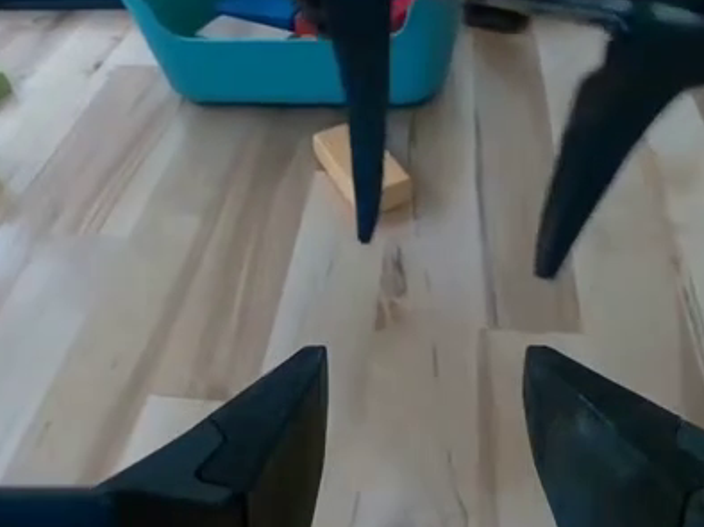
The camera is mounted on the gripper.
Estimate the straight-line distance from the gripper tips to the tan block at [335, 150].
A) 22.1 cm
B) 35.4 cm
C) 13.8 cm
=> A
